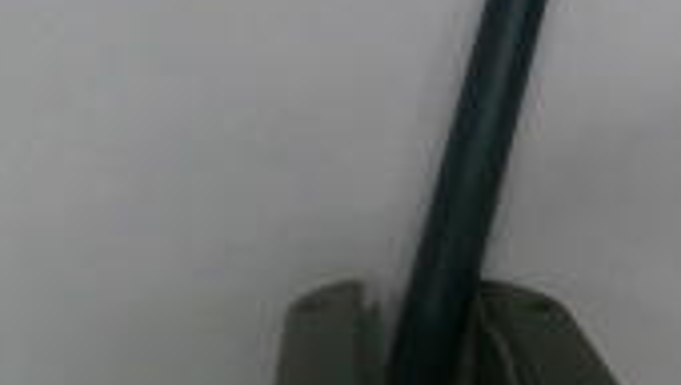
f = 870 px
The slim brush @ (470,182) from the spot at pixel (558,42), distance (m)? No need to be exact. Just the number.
0.02
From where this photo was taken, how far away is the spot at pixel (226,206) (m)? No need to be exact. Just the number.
0.11
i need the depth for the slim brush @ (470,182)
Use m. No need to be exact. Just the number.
0.10
